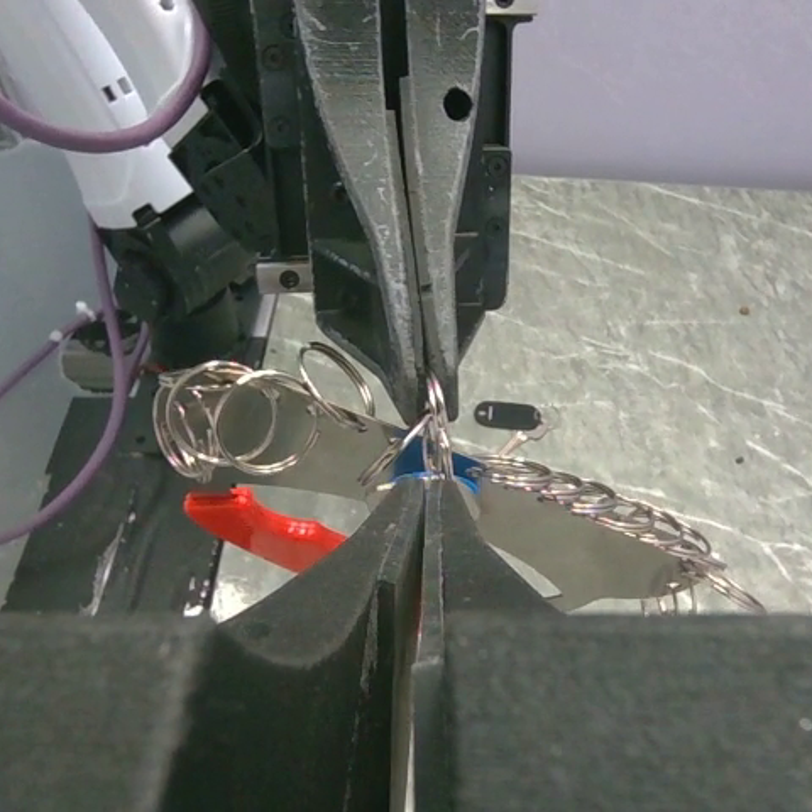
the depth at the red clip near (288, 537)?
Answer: about 191 mm
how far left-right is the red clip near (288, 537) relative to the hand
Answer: left: 37 mm
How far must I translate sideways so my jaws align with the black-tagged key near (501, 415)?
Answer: right: 40 mm
